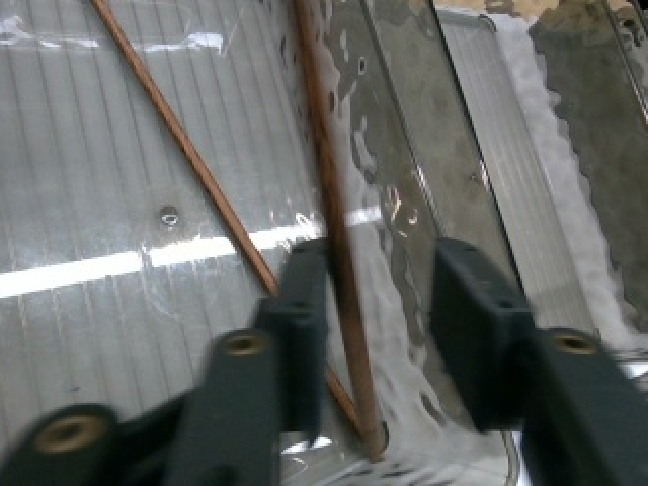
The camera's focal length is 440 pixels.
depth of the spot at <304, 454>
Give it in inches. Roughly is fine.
It's 7in away.
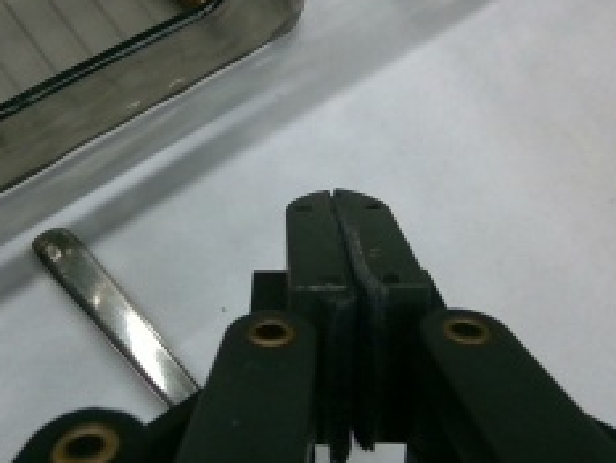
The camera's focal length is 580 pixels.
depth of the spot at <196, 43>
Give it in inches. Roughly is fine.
It's 5in away.
